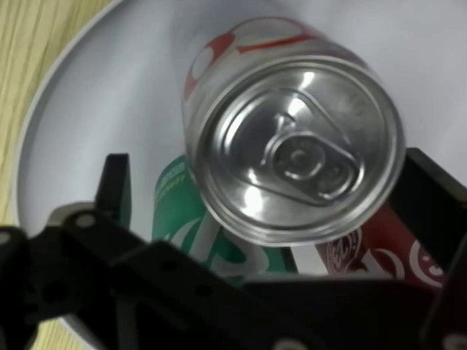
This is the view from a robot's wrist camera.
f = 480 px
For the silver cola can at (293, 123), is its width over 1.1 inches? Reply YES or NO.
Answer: YES.
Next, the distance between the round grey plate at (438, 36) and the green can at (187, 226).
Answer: 5.5 inches.
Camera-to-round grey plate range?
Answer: 8.4 inches.
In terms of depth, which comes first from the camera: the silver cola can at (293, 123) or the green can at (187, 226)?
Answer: The silver cola can.
